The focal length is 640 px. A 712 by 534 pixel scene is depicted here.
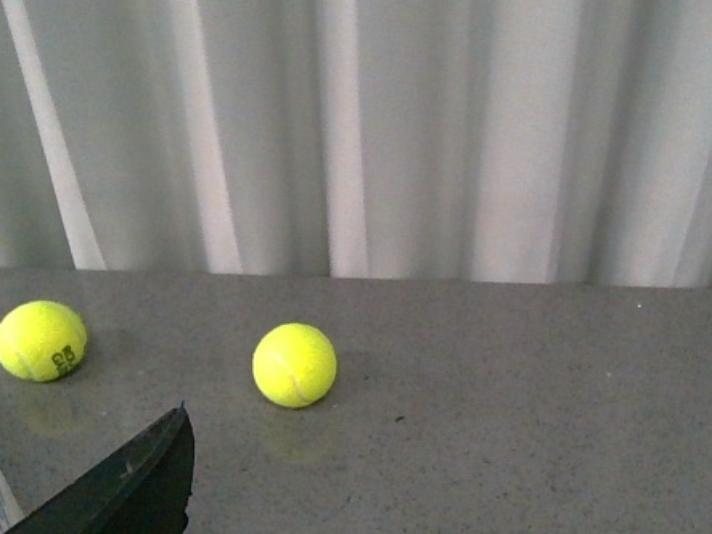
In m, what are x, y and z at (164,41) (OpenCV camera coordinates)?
(-0.187, -0.222, 0.647)

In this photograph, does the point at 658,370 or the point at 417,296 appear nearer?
the point at 658,370

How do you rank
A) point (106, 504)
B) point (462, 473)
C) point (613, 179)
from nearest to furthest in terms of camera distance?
point (106, 504) → point (462, 473) → point (613, 179)

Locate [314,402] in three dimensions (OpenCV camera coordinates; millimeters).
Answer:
(-35, 115, 542)

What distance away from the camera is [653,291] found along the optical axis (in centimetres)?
69.7

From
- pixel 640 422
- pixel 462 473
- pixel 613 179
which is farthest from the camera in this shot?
pixel 613 179

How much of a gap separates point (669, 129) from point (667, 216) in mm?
95

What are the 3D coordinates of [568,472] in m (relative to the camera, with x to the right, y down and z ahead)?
(0.158, 0.153, 0.463)

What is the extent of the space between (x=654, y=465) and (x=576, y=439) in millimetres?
60

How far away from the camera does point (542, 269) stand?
2.344ft

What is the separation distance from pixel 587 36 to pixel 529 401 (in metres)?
0.341

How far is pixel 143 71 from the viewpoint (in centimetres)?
67.6

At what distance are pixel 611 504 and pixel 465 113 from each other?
1.329 ft

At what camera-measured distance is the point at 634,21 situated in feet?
1.986

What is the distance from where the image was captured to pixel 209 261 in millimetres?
766

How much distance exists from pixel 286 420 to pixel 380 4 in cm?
37.6

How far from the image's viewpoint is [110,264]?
0.763 m

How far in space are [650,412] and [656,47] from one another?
349 mm

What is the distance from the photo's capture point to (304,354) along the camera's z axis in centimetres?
51.4

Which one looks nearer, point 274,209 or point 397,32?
point 397,32

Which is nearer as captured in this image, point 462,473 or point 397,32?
point 462,473

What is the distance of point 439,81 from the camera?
644 millimetres

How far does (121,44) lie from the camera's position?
0.658m
